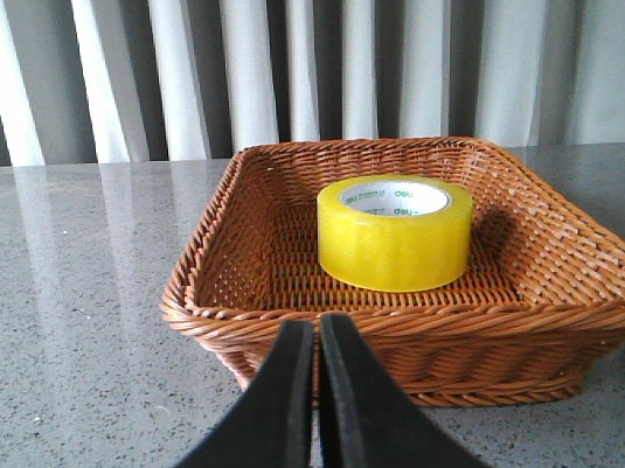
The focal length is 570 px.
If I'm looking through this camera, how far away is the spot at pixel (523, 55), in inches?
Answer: About 28.0 inches.
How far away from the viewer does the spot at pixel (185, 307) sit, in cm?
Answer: About 27.2 centimetres.
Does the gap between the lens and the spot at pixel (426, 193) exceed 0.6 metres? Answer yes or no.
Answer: No.
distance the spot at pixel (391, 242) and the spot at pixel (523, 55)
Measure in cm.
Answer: About 46.0 centimetres.
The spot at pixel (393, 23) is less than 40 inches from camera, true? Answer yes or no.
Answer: Yes.
